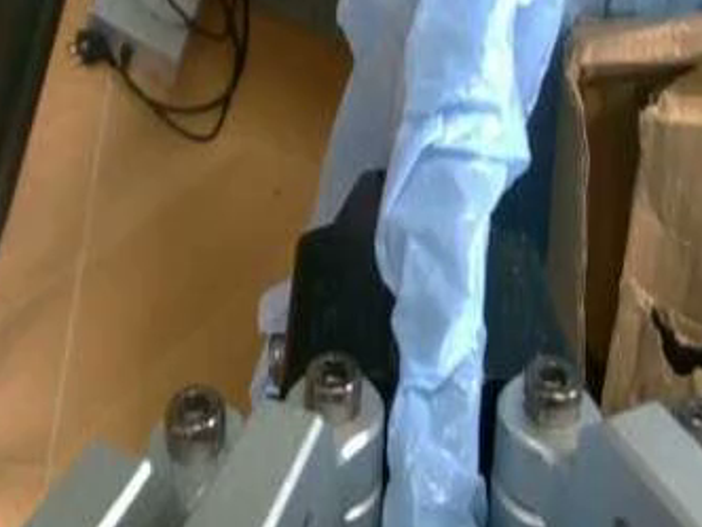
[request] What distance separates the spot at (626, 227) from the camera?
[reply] The depth is 0.160 metres.
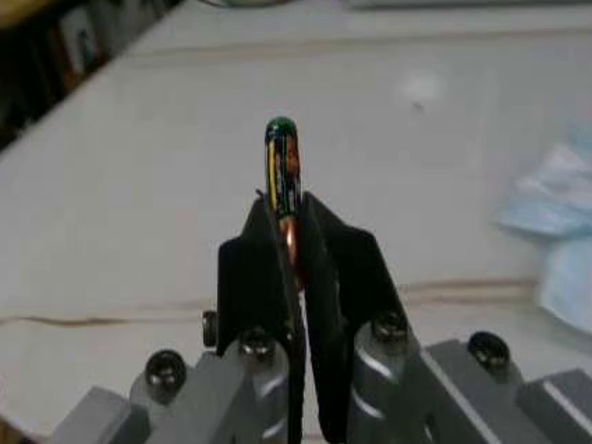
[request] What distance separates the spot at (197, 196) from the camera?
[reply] The depth is 0.379 metres.
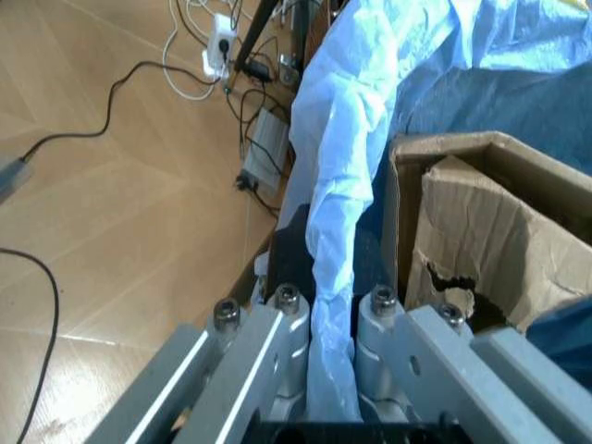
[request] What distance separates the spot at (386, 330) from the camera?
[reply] The depth is 0.086 metres.
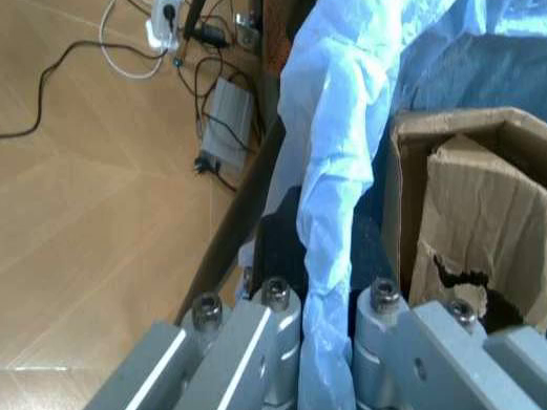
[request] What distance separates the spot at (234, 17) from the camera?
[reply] The depth is 1.335 metres.
